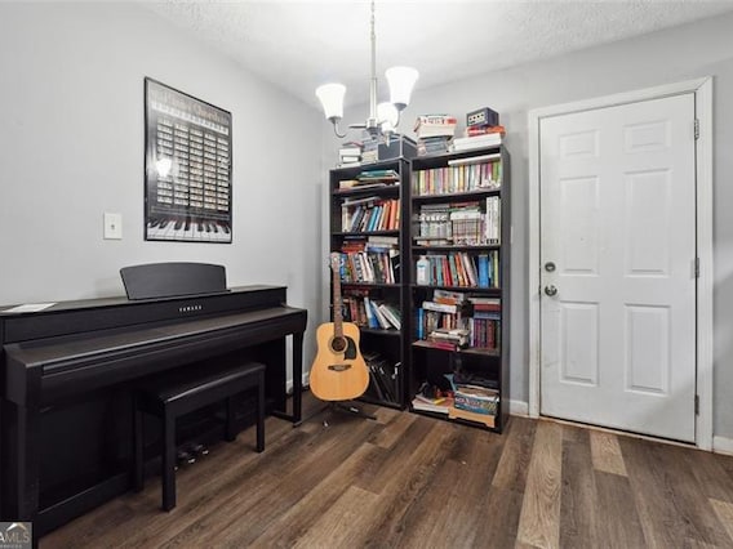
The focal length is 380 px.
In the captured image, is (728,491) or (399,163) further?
(399,163)

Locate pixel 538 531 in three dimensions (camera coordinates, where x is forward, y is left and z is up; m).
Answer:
(1.51, -0.68, -1.02)

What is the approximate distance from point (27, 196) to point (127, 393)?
0.98 meters

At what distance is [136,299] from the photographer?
1736mm

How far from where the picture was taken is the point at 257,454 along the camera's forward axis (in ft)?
6.80

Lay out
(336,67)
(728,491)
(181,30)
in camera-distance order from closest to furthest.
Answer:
(728,491), (181,30), (336,67)

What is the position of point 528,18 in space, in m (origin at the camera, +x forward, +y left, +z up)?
(2.10, -0.89, 1.41)

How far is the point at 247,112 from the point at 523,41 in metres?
1.83

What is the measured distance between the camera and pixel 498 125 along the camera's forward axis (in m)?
2.56

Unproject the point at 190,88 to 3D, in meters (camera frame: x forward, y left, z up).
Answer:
(2.25, 1.05, 1.11)

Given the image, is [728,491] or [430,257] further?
[430,257]

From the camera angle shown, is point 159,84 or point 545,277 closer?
point 159,84

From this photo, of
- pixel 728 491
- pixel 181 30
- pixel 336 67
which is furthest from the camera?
pixel 336 67

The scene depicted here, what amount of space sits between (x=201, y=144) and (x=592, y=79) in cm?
247

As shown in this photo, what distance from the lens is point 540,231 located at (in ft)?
8.36

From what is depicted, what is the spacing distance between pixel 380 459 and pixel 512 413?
3.73ft

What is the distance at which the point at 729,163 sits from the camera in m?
2.08

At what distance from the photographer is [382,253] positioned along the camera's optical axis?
2.77m

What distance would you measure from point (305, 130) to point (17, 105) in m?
1.91

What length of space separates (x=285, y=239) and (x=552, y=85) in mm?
2151

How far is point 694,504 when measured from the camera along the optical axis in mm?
1679

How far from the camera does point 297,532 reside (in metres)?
1.49

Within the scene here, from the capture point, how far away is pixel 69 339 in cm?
149
